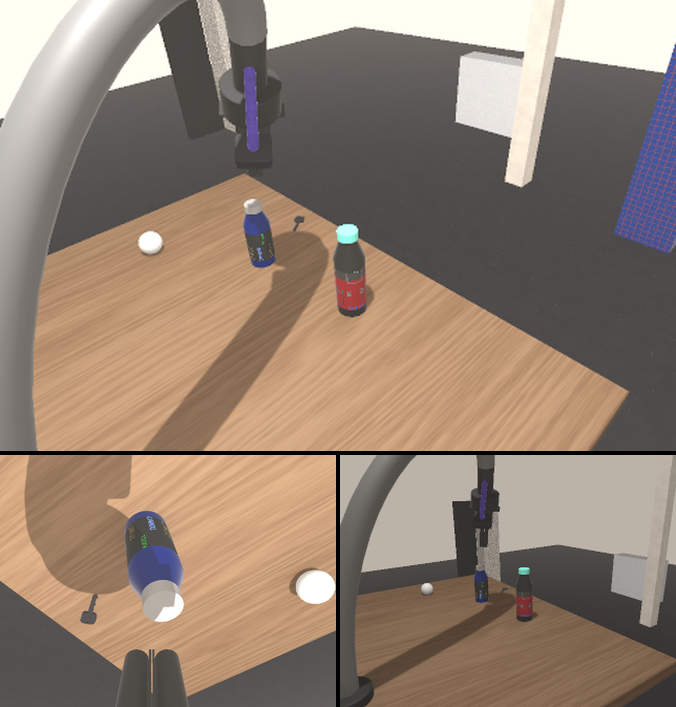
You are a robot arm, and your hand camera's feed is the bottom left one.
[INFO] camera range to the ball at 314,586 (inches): 13
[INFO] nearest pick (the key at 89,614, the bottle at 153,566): bottle
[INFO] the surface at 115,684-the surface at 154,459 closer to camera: surface at 154,459
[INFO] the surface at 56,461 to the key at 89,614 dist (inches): 7
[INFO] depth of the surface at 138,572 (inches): 8
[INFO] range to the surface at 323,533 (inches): 13
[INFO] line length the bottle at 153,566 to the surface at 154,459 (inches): 4
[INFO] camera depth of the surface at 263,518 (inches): 12
